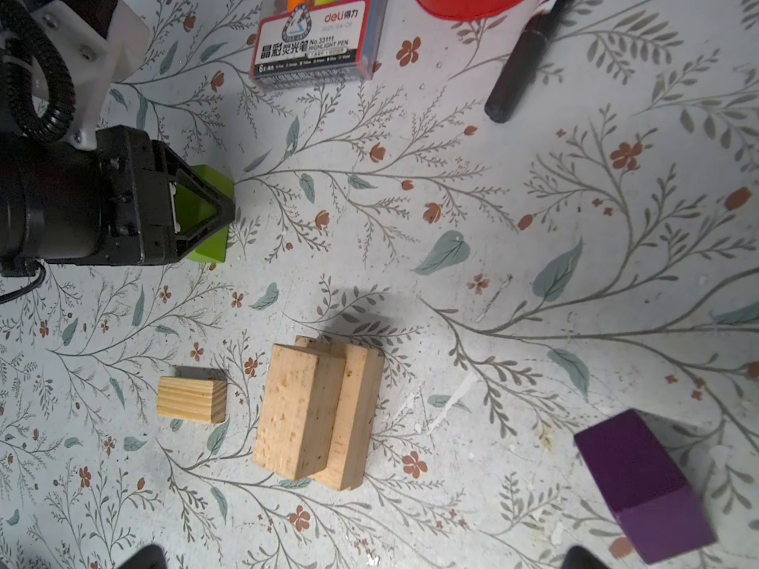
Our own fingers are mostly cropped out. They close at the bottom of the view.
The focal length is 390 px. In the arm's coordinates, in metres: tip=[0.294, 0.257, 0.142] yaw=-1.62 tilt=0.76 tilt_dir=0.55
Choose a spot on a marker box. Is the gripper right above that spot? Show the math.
Marker box: pixel (314, 41)
Going straight down, the gripper lands at: (475, 475)
Offset right in the image ≈ -0.089 m
Offset up in the image ≈ 0.256 m
Image right, in the arm's axes = (cos(yaw), sin(yaw)) = (cos(-1.62), sin(-1.62)) = (-0.049, -0.999)
Image up, in the arm's axes = (-sin(yaw), cos(yaw)) = (0.999, -0.049)
Move = offset right * image right + offset up * image up = -0.089 * (-0.049, -0.999) + 0.256 * (0.999, -0.049) = (0.260, 0.076) m
New position = tip + move = (0.294, 0.257) + (0.260, 0.076) = (0.554, 0.333) m
Distance to move = sqrt(0.260^2 + 0.076^2) = 0.271 m
Lined up (within 0.02 m)? 0.271 >= 0.02, so no
